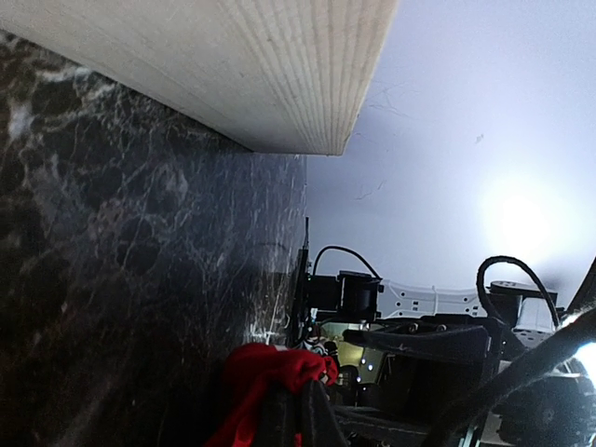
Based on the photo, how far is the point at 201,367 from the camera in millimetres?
120

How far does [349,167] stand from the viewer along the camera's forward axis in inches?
27.30

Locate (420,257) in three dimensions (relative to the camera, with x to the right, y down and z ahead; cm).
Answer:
(33.1, 8.3, 76.5)

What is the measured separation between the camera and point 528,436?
0.307ft

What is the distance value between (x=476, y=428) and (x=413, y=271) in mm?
690

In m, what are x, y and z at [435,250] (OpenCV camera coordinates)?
(0.366, 0.064, 0.751)

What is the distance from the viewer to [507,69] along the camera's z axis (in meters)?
0.536

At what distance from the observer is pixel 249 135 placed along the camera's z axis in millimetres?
132

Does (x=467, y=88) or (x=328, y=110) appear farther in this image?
(x=467, y=88)

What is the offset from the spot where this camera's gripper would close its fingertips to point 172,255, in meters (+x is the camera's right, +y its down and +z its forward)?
(-0.039, -0.042, 0.004)

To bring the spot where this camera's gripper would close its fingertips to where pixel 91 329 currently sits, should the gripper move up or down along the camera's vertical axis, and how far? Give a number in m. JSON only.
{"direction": "up", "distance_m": 0.030}

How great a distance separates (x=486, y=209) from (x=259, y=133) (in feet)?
2.438

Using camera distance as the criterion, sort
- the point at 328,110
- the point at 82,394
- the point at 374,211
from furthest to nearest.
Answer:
the point at 374,211 → the point at 328,110 → the point at 82,394

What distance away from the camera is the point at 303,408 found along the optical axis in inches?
2.80

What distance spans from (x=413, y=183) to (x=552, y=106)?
1.360 ft

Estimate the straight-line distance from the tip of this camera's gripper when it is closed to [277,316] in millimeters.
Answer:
247

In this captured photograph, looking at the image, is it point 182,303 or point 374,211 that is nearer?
point 182,303

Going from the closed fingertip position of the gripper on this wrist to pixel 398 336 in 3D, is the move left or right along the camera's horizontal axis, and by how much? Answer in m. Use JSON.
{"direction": "right", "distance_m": 0.048}

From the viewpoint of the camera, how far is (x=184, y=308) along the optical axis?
0.342 feet

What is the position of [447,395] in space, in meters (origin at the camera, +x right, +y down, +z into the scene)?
(0.089, 0.096, 0.148)

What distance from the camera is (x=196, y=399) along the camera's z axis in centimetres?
11.2

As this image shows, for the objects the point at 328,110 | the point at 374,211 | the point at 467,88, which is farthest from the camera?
the point at 374,211

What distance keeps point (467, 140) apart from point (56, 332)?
75.5 centimetres

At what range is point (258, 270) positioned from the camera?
226 mm

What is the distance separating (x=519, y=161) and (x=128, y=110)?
0.815 metres

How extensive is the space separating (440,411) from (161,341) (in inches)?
6.05

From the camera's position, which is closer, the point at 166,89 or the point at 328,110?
the point at 166,89
